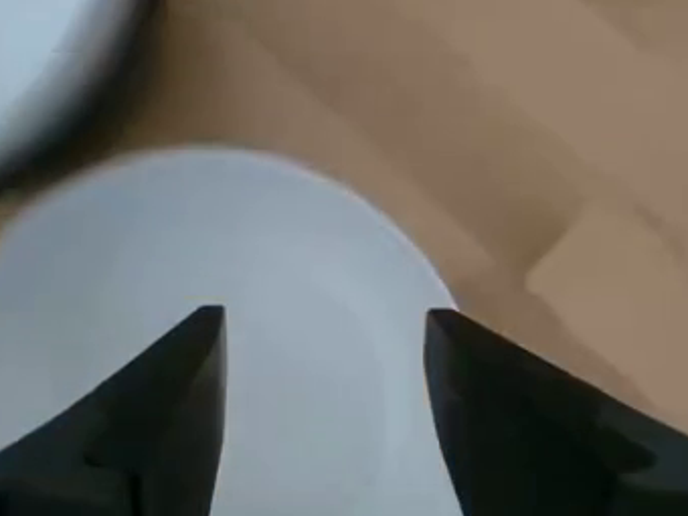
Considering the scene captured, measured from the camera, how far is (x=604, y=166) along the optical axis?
24.1 cm

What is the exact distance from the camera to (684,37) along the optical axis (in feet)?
0.795

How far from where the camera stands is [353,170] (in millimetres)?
245

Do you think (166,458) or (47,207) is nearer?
(166,458)

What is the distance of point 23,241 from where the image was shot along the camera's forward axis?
0.226 meters

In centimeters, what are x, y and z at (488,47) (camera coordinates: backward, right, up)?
(-24.5, 5.3, 7.8)

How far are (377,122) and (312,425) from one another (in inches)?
4.46

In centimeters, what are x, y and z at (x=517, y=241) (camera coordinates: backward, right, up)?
(-24.1, 6.1, 0.6)

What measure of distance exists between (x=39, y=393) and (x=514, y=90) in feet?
0.681

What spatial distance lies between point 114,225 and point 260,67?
0.082 meters

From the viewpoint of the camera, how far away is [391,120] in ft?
0.805

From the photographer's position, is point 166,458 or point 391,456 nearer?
point 166,458

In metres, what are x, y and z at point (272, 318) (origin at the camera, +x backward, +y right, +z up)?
(-0.242, -0.027, -0.022)

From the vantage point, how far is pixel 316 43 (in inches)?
9.77

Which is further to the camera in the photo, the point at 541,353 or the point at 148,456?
the point at 541,353

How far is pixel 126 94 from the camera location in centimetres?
25.0

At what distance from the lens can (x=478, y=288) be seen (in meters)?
0.241

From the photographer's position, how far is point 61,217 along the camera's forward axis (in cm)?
22.8

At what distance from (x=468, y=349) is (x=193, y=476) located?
3.9 centimetres

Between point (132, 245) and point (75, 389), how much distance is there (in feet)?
0.193

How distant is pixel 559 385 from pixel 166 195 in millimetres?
186
